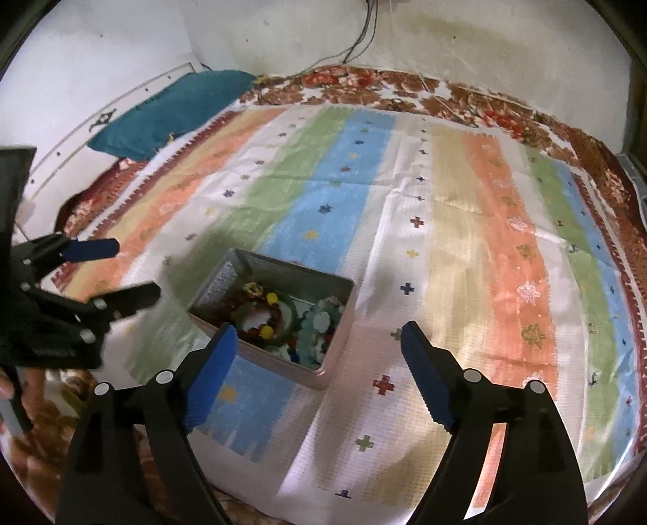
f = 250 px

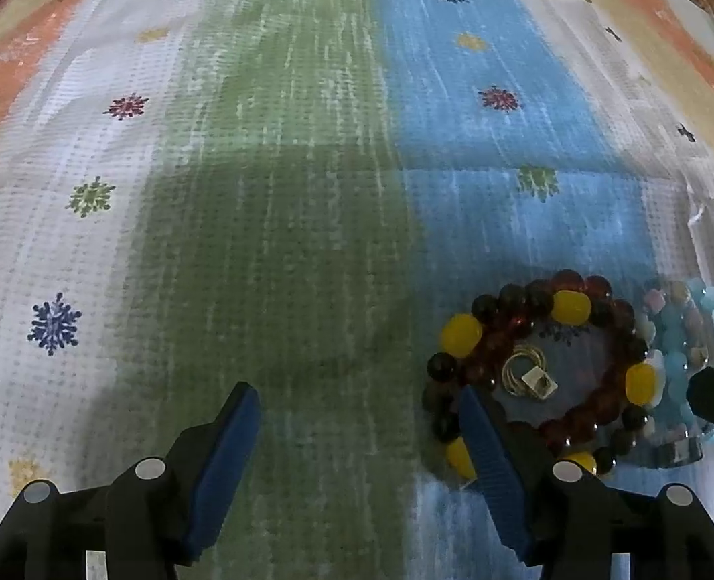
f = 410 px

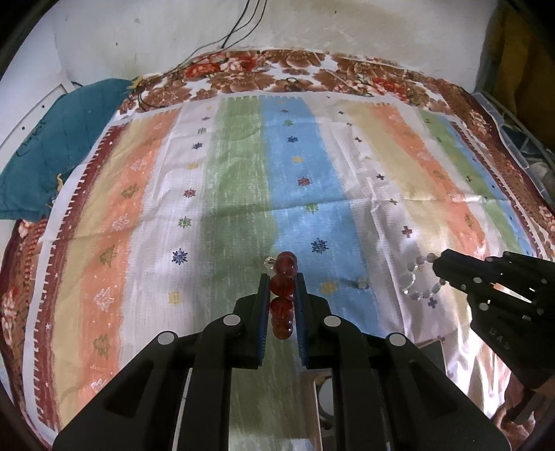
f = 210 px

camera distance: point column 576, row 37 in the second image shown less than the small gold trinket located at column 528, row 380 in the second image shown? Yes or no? No
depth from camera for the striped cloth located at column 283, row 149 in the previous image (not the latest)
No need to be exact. Around 0.16 m
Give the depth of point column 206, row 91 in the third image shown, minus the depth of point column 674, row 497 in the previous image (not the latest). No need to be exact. 0.46 m
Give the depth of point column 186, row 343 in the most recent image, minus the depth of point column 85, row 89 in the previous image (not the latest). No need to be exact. -0.10 m
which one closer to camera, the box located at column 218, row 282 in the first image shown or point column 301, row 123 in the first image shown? The box located at column 218, row 282 in the first image shown
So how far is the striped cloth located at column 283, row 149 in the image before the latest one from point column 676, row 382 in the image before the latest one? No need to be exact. Around 0.19 m
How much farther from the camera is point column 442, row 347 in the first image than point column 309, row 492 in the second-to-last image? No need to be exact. 0.12 m
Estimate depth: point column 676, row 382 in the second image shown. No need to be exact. Around 0.13 m
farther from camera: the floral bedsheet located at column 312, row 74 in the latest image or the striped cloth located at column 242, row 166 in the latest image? The floral bedsheet
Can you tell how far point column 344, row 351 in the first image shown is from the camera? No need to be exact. Around 0.24 m
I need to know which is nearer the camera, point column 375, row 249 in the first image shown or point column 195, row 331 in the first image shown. Point column 195, row 331 in the first image shown
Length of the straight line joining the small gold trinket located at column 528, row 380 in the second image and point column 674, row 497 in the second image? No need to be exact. Around 0.07 m
